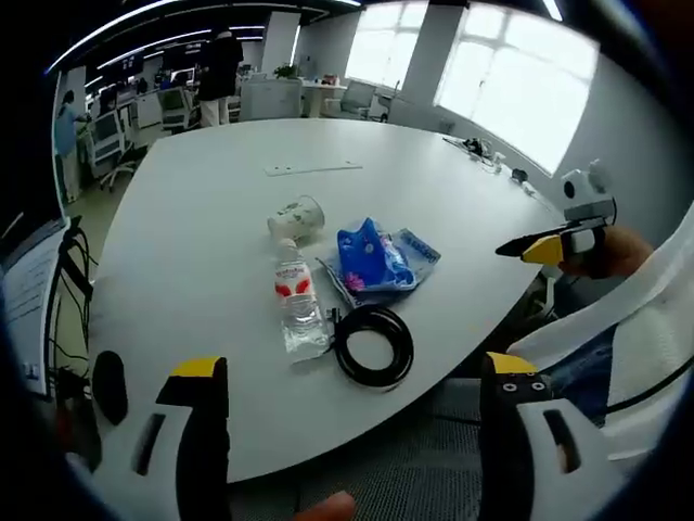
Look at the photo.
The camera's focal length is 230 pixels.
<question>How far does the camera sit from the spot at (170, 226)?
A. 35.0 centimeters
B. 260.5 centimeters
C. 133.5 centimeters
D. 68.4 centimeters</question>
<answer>A.</answer>
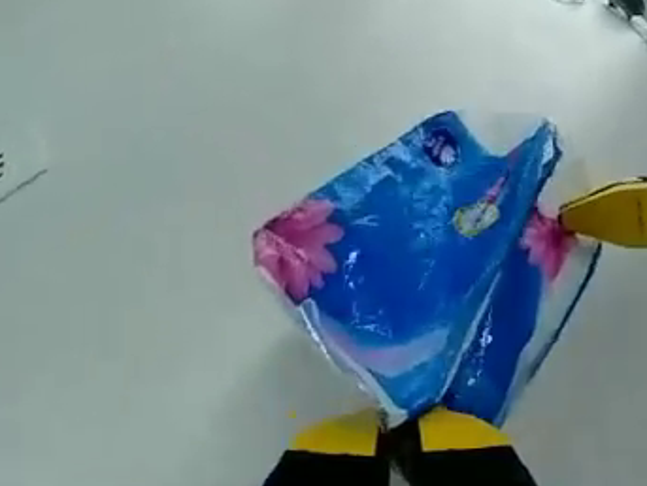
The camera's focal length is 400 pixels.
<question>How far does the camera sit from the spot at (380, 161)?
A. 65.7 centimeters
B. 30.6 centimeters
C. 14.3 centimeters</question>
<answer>C.</answer>
